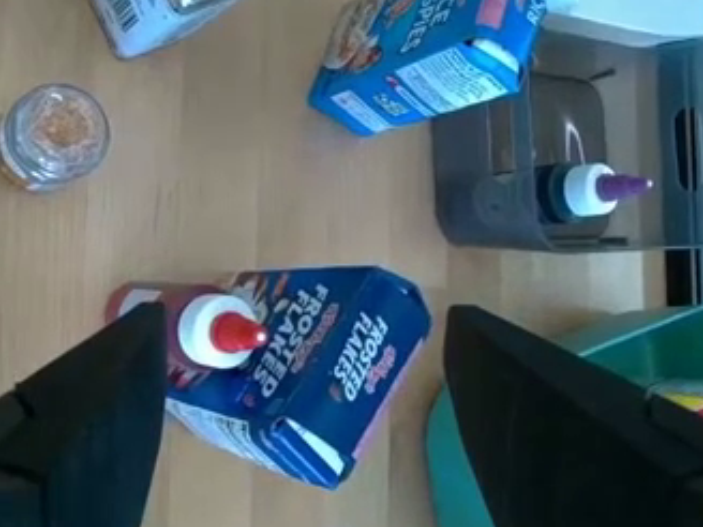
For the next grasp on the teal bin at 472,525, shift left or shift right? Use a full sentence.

From the hand's current position, the teal bin at 472,525 is to the right.

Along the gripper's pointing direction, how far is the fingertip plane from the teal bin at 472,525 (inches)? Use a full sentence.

The forward distance from the fingertips along the approach axis to the teal bin at 472,525 is 8.1 in.

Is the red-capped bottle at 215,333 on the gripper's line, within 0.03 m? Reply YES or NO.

NO

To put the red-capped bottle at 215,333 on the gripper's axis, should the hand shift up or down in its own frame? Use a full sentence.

To aim directly at the red-capped bottle at 215,333, the end effector must shift, in its own frame, down.

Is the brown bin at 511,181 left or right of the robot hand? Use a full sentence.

In the photo, the brown bin at 511,181 is found to the right of the gripper.

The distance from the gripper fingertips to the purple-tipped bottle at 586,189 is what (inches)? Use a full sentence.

The distance from the fingertips to the purple-tipped bottle at 586,189 is 12.1 in.

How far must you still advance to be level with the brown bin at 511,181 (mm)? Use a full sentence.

In the gripper's forward direction, the gap from the tips to the brown bin at 511,181 measures 277 mm.

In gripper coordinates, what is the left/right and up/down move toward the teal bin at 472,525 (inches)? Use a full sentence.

To center the teal bin at 472,525 on the tool axis, the gripper moves 4.4 in to the right and 9.5 in down.

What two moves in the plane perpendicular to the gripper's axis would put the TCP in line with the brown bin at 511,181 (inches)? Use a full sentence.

Aligning the claw with the brown bin at 511,181 in the gripper's frame takes 5.3 in to the right and 2.5 in down.

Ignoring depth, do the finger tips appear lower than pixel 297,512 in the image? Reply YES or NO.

NO.

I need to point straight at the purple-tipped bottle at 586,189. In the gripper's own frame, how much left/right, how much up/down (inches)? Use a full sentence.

To center the purple-tipped bottle at 586,189 on the tool axis, the gripper moves 6.5 in to the right and 2.3 in down.

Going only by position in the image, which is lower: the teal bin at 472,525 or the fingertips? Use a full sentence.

The teal bin at 472,525 is lower in the image.

